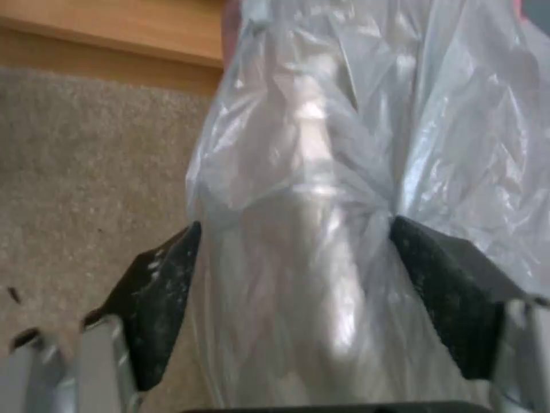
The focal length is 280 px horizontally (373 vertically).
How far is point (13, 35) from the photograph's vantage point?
322mm

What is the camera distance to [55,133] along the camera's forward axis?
0.343m

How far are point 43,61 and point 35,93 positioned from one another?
0.107ft

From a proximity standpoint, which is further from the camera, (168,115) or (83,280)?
(168,115)

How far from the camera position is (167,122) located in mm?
402

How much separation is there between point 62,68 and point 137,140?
4.56 inches

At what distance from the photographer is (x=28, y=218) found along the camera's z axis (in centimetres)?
30.5

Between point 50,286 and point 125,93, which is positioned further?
point 125,93

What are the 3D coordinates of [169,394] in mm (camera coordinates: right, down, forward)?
(-113, 148, 295)

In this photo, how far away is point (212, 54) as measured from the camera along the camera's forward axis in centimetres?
38.9

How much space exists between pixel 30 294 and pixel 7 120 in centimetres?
16.5

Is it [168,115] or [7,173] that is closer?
[7,173]

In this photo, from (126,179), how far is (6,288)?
0.144 meters

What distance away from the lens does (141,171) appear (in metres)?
0.367

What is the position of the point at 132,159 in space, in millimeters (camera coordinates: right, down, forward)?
(-189, -50, 367)

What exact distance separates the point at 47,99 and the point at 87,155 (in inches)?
3.02

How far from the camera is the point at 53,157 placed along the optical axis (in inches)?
13.12

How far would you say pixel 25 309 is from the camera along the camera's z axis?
0.920ft

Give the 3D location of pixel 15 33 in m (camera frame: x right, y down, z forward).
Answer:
(-0.303, -0.154, 0.321)

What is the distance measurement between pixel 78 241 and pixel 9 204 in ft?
0.251

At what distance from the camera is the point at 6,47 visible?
0.330 m
